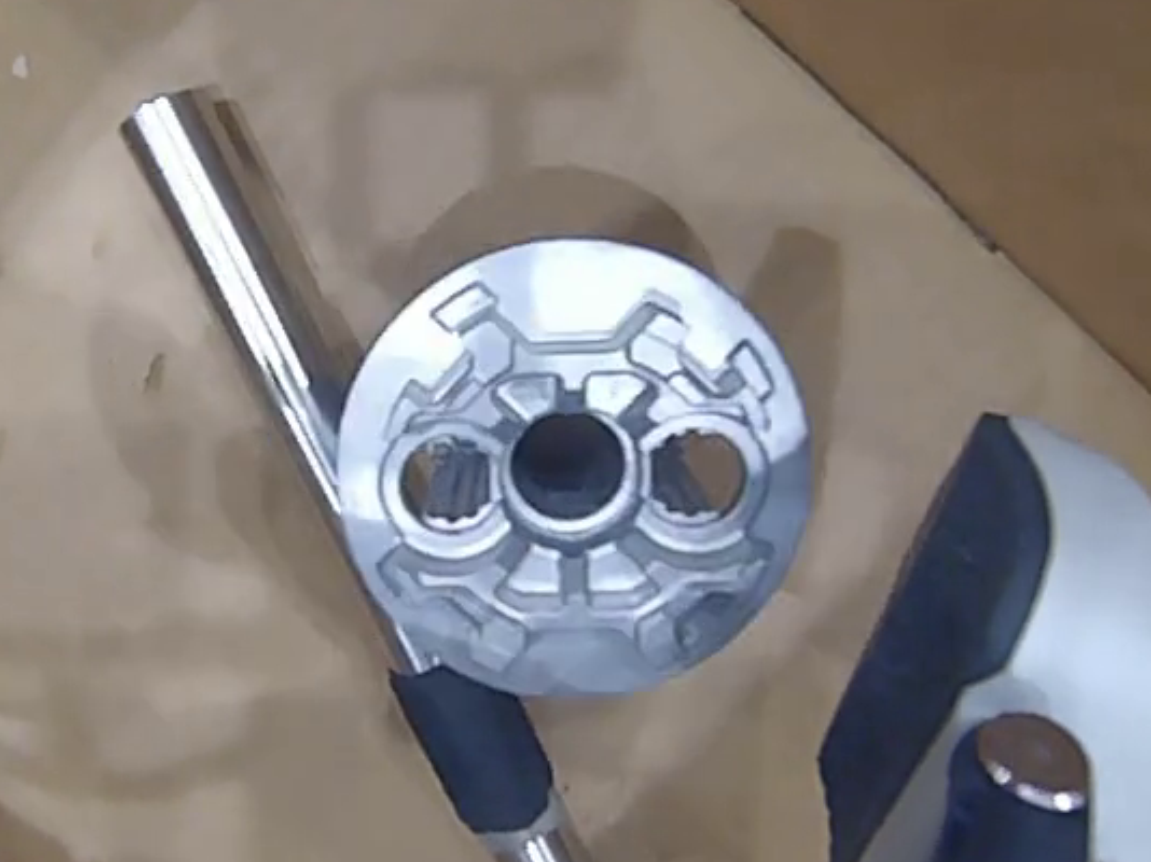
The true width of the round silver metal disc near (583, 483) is 2.1 inches.
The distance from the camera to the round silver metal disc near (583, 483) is 4.7 inches.
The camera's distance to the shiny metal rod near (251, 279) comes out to 6.6 inches.
